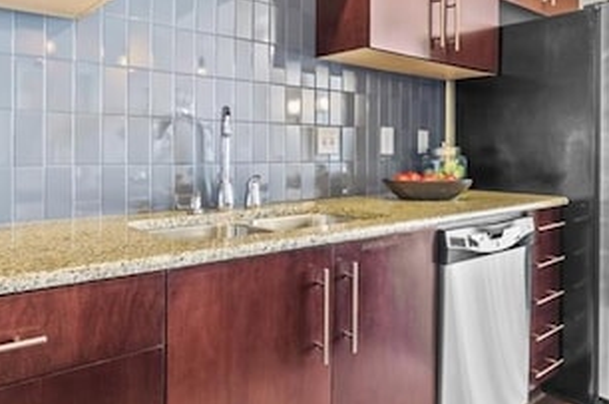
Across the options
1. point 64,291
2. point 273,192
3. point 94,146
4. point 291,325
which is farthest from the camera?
point 273,192

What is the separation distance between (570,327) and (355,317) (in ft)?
4.59

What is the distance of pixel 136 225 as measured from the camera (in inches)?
59.6

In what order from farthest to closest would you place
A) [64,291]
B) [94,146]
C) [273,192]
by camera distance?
[273,192] > [94,146] > [64,291]

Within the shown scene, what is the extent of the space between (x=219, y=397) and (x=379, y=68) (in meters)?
1.60

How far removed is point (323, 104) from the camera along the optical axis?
7.06 ft

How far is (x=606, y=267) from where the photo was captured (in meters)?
2.23

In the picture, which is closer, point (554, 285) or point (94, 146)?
point (94, 146)

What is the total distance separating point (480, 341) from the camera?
1.87m

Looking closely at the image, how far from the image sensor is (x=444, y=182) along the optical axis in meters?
2.07

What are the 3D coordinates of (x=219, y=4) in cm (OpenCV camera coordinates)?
(-29, -69, 180)

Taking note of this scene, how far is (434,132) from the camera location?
2.66 meters

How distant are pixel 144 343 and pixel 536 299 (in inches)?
66.4

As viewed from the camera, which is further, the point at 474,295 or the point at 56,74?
the point at 474,295

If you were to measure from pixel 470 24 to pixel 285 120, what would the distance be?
934mm

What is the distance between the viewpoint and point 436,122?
2662mm

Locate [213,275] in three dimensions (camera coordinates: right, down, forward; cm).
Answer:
(-19, 16, 117)

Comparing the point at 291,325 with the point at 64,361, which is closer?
the point at 64,361

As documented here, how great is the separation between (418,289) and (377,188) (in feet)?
2.73

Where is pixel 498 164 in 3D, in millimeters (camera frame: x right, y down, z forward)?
(964, -193, 2551)

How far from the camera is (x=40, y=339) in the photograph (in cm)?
94

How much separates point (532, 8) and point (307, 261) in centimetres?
201

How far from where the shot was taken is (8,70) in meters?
1.42
